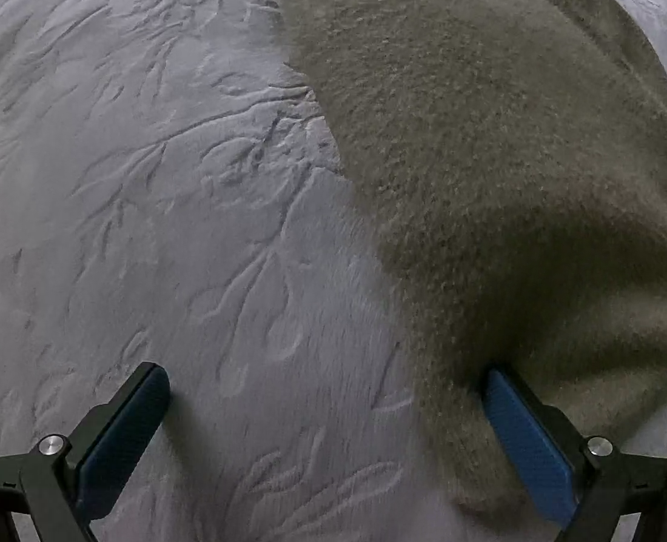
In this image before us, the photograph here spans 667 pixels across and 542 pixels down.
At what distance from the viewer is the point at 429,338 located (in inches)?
4.01

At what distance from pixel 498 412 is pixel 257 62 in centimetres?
15.2

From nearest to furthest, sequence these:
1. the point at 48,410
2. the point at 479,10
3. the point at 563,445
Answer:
the point at 563,445
the point at 48,410
the point at 479,10

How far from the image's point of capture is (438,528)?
100 mm

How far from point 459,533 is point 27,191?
208 mm

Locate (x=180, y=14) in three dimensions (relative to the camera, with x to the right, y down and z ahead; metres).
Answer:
(-0.071, -0.119, 0.134)

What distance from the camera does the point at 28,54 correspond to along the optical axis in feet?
0.403

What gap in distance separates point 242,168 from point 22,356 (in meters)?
0.106

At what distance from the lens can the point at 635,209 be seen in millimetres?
101

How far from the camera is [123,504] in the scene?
3.57 inches

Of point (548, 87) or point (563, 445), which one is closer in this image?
point (563, 445)

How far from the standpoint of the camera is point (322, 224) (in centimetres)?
12.2

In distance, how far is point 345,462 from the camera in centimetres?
10.3

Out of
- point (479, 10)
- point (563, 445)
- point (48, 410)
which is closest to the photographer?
point (563, 445)

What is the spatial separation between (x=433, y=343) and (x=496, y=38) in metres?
0.112

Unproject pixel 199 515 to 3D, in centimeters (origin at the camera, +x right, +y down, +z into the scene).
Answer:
(-4.1, 7.7, 9.4)

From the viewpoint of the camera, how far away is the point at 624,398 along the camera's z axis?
0.101 m

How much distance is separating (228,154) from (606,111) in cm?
15.6

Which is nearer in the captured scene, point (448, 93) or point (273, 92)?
point (448, 93)

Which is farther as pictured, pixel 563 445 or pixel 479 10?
pixel 479 10

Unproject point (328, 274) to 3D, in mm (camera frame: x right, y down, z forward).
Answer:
(-2, 1, 117)

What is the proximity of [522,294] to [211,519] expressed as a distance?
117 mm

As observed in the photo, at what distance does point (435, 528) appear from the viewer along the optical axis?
0.100 metres
